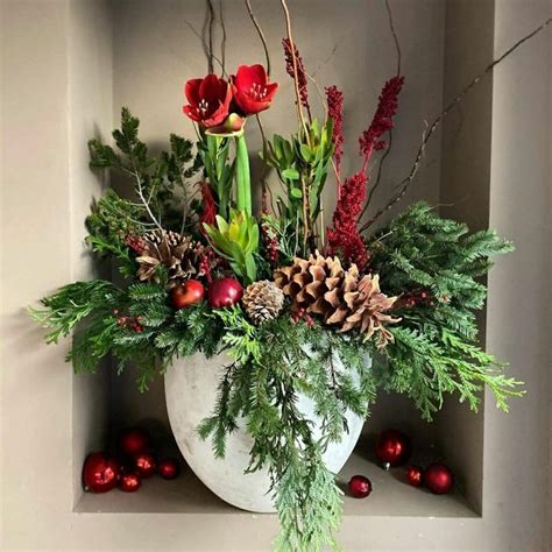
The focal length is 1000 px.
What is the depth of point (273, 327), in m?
1.878
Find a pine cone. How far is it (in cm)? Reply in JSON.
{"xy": [338, 295], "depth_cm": 187.3}
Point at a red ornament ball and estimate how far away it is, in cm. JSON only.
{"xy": [100, 473], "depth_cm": 211.4}
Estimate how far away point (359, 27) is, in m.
2.317
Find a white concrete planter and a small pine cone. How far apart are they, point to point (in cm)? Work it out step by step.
White concrete planter: pixel (228, 471), depth ≈ 194.8 cm
Small pine cone: pixel (169, 256), depth ≈ 197.8 cm
Offset in the image plane ≈ 43.5 cm
Depth offset = 197.8 - 194.8 = 3.0 cm
Straight-line distance = √(offset in the image plane² + depth offset²) = √(43.5² + 3.0²) = 43.6 cm
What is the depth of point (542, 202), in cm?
203.8
